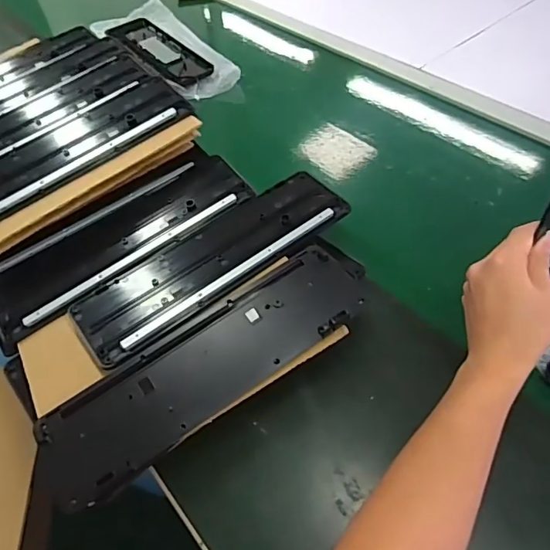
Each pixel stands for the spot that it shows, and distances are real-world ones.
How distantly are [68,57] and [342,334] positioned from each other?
0.682m

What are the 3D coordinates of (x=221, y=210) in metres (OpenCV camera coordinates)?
(-0.071, -0.085, 0.637)

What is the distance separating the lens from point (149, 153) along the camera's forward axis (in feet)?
2.113

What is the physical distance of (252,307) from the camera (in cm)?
53.4

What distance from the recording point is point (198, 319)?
0.536 m

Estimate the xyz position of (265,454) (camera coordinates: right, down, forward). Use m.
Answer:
(-0.010, 0.185, 0.498)

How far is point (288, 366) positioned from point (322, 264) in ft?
0.424

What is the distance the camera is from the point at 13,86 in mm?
784

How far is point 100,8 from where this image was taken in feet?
7.908

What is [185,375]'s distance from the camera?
49.8cm

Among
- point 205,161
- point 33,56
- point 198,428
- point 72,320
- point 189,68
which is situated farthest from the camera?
point 189,68

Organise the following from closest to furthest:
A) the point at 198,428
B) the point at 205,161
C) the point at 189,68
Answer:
the point at 198,428, the point at 205,161, the point at 189,68

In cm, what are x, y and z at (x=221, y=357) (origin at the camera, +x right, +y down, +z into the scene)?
(-5.6, 8.7, 50.8)

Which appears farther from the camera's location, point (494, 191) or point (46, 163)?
point (494, 191)

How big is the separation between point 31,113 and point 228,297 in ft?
1.503

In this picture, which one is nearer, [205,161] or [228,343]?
[228,343]

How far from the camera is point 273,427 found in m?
0.511

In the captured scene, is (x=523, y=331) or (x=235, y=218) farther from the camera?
(x=235, y=218)

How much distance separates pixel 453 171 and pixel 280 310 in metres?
0.382

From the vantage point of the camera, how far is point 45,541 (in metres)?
1.092

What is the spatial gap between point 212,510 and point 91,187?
1.349 feet

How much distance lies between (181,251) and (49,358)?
19.2 cm

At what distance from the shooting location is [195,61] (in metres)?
1.039
